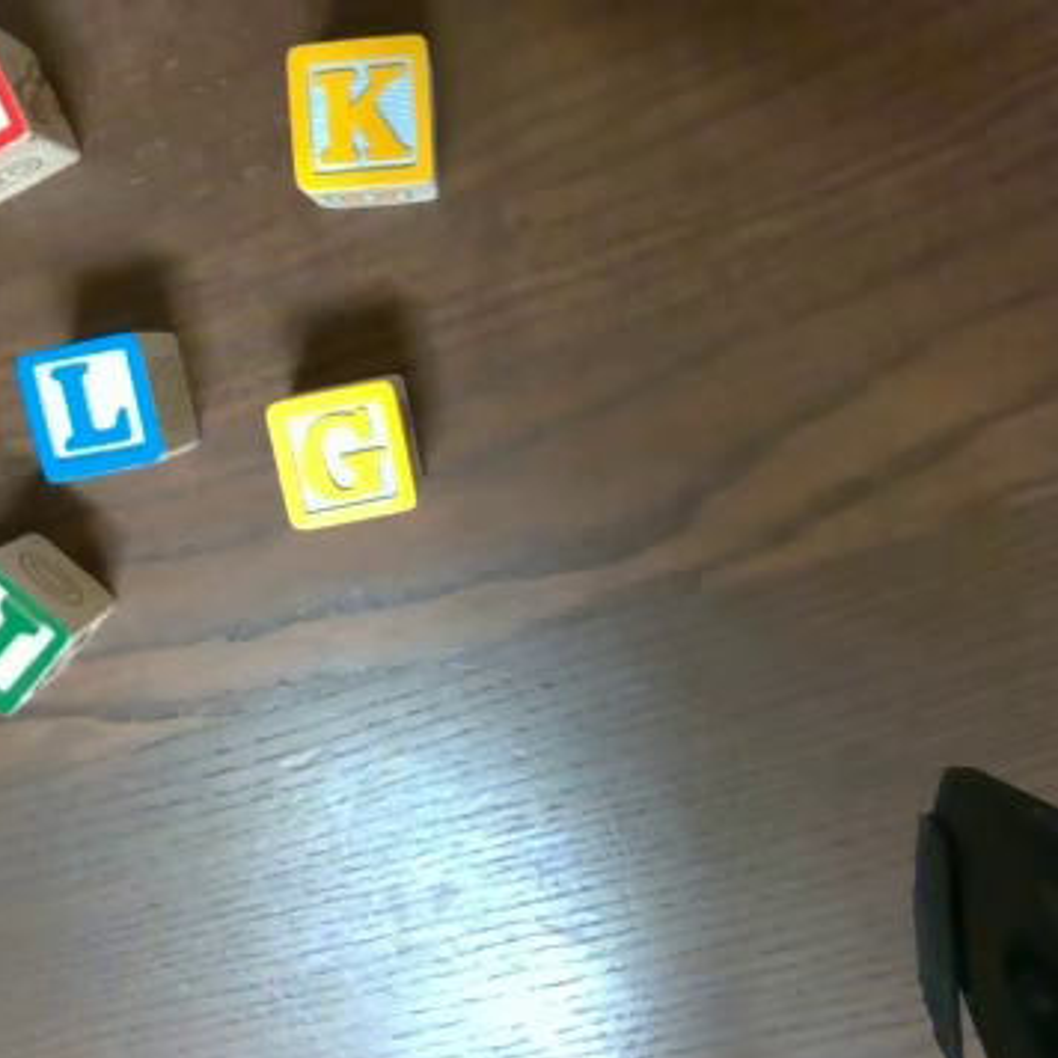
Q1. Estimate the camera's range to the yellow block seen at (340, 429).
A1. ~21.9 cm.

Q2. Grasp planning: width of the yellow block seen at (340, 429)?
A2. ~3.1 cm.

